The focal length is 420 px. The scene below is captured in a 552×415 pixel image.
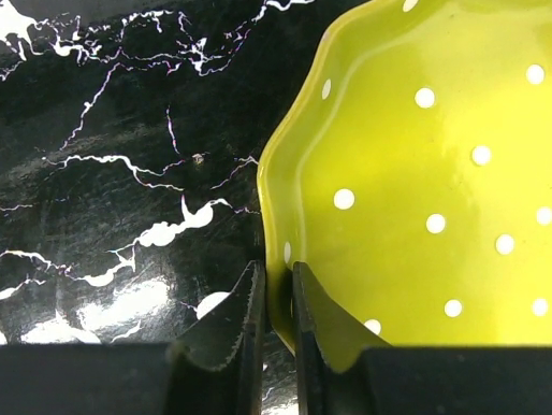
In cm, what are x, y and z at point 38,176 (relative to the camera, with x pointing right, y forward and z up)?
(-8.3, 14.8, 1.1)

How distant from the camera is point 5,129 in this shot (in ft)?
0.477

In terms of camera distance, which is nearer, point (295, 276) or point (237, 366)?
point (237, 366)

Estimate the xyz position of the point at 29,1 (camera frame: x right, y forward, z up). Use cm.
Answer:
(-8.4, 14.5, 7.0)

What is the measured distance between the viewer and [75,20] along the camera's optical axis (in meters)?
0.147

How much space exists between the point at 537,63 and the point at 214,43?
12.5 centimetres

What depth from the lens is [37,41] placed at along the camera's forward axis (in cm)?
14.6

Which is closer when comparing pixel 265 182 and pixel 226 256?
pixel 265 182

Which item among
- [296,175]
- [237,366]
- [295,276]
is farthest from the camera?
[296,175]

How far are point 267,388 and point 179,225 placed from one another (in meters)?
0.072

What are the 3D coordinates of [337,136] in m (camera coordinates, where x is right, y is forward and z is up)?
(0.022, 0.153, 0.026)

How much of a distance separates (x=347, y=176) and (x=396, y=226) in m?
0.027

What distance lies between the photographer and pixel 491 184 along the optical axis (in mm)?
162

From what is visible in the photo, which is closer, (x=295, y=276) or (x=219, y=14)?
(x=295, y=276)

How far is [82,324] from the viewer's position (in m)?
0.152

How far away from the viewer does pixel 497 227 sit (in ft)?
0.536

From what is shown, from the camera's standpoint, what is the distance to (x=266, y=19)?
0.156 metres

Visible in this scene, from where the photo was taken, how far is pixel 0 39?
14.4 cm

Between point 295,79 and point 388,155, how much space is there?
0.045 m

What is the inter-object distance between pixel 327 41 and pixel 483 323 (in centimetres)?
12.4

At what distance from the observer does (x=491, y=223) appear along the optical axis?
163 mm

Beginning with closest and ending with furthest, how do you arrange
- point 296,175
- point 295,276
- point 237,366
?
1. point 237,366
2. point 295,276
3. point 296,175

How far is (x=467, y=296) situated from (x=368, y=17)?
0.110 metres
